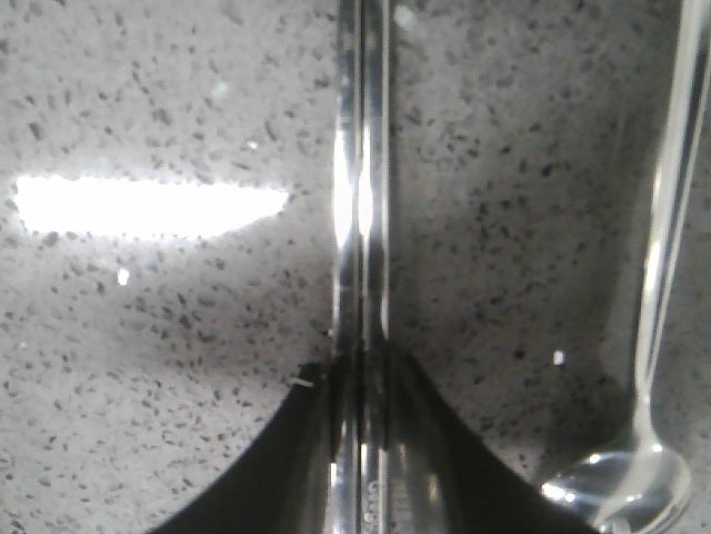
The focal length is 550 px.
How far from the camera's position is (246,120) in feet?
0.353

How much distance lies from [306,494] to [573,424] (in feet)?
0.273

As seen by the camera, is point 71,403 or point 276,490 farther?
point 71,403

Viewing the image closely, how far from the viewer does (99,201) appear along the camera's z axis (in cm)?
11.2

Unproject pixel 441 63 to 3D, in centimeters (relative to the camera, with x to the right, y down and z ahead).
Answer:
(1.7, -3.6, 10.5)

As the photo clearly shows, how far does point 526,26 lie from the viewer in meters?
0.103

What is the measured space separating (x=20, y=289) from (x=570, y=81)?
12.0cm

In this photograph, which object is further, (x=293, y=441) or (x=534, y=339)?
(x=534, y=339)

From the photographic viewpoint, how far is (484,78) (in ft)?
0.346

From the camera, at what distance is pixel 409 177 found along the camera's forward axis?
0.111 metres

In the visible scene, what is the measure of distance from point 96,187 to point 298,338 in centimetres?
5.2

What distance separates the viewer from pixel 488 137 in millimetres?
109

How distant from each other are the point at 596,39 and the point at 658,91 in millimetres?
16

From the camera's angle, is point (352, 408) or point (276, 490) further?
point (352, 408)

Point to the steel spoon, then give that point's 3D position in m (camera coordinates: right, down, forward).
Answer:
(650,335), at (0.066, 0.018, 0.122)

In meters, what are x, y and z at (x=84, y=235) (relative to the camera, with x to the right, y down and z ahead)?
(-0.055, -0.004, 0.114)

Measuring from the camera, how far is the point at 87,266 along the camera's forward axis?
0.116 meters

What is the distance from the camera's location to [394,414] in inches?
3.95
